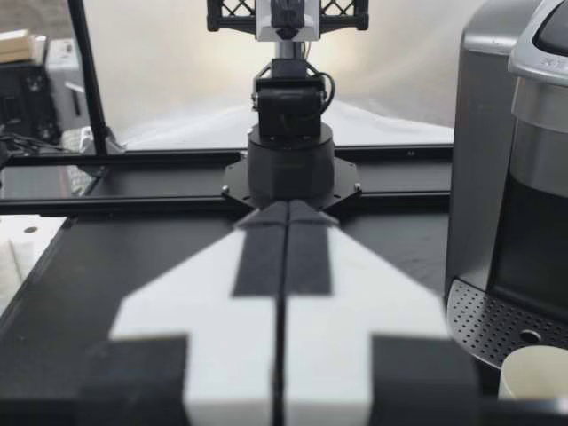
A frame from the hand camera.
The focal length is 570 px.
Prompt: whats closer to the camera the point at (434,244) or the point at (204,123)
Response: The point at (434,244)

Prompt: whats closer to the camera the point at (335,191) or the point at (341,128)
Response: The point at (335,191)

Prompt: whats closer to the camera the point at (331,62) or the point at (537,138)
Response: The point at (537,138)

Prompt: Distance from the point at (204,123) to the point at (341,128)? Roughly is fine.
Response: 11 inches

